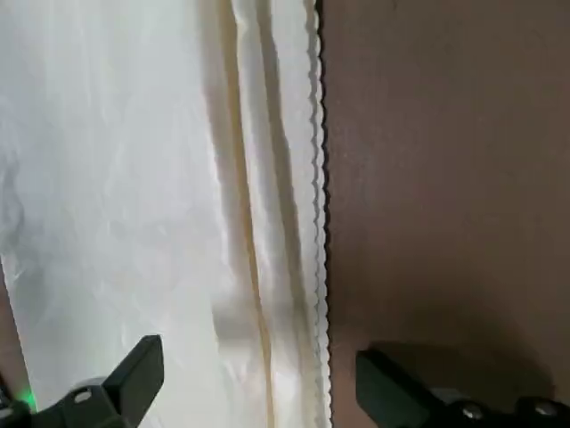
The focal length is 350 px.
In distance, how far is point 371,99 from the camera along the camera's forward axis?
0.344 ft

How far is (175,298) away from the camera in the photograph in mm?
194

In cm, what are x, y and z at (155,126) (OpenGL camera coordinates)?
(-6.3, 4.3, -16.6)

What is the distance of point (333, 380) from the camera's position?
14.1 cm

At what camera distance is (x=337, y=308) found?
13.1 centimetres

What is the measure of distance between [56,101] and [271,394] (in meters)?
0.22

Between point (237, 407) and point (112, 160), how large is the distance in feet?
0.50

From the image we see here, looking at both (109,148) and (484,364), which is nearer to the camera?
(484,364)

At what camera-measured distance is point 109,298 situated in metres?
0.24

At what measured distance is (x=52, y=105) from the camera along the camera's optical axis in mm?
222

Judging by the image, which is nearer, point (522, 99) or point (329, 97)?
point (522, 99)

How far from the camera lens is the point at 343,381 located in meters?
0.14

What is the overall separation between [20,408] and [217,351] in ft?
0.32

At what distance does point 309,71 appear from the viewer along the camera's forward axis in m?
0.11

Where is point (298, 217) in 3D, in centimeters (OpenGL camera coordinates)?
(0.5, -0.1, -13.0)

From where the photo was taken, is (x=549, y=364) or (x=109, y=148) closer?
(x=549, y=364)

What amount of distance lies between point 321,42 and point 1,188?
352 millimetres

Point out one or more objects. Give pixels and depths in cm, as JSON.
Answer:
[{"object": "tablecloth", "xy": [134, 179], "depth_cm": 18.8}]
